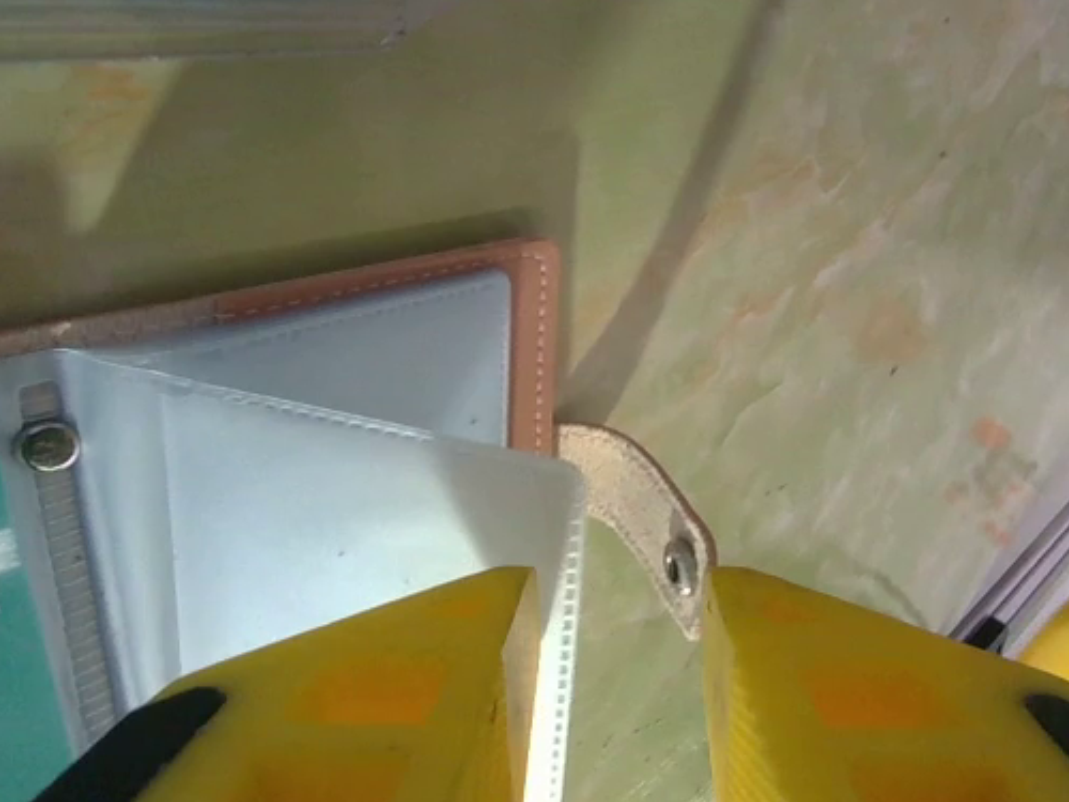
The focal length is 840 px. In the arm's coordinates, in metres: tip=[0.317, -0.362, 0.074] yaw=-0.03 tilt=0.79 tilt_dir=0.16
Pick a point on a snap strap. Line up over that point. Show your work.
Snap strap: at (653, 529)
Going straight down, the gripper lands at: (462, 448)
Gap right in the picture ≈ 0.041 m
Gap up in the picture ≈ -0.036 m
Picture right, in the arm's axes = (cos(yaw), sin(yaw)) = (cos(-0.03), sin(-0.03)) = (1.000, -0.030)
Picture up, in the arm's axes = (-sin(yaw), cos(yaw)) = (0.030, 1.000)
Move = gap right × picture right + gap up × picture up = 0.041 × (1.000, -0.030) + (-0.036) × (0.030, 1.000) = (0.040, -0.037) m
New position = tip + move = (0.317, -0.362) + (0.040, -0.037) = (0.357, -0.399) m
Distance to move = √(0.040² + (-0.037)²) = 0.054 m
Lined up already (within 0.02 m)? 0.054 ≥ 0.02, so no
